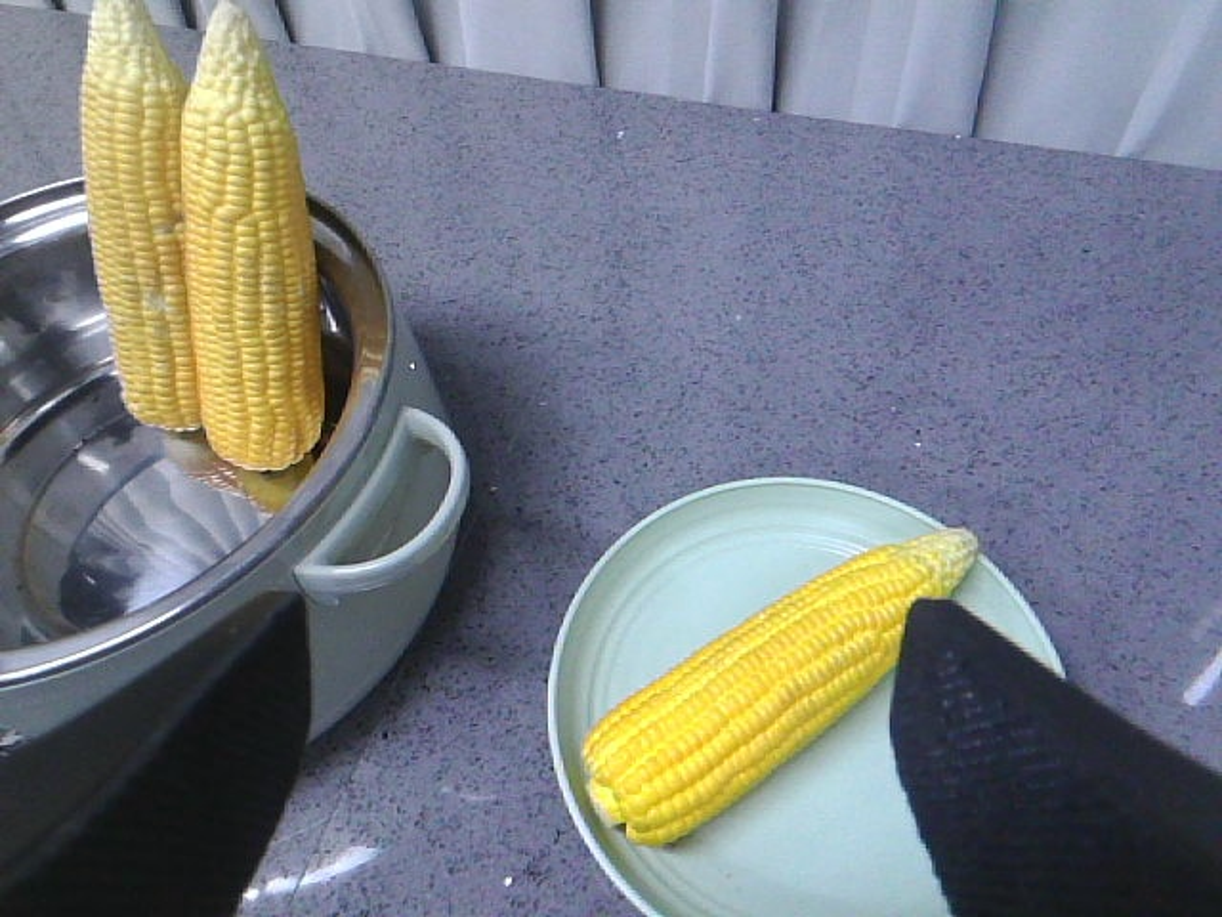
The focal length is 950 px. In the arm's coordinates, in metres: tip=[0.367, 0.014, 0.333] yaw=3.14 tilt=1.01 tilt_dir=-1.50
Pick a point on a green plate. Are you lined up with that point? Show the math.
Green plate: pixel (821, 841)
Going straight down, the gripper lands: below the picture
Gap right in the picture ≈ 0.056 m
Gap up in the picture ≈ 0.040 m
Picture right, in the arm's axes = (cos(yaw), sin(yaw)) = (cos(3.14), sin(3.14)) = (-1.000, 0.002)
Picture up, in the arm's axes = (-sin(yaw), cos(yaw)) = (-0.002, -1.000)
Move = gap right × picture right + gap up × picture up = 0.056 × (-1.000, 0.002) + 0.040 × (-0.002, -1.000) = (-0.056, -0.040) m
New position = tip + move = (0.367, 0.014) + (-0.056, -0.040) = (0.311, -0.026) m
Distance to move = √((-0.056)² + (-0.040)²) = 0.069 m
Lined up (within 0.02 m)? 0.069 ≥ 0.02, so no
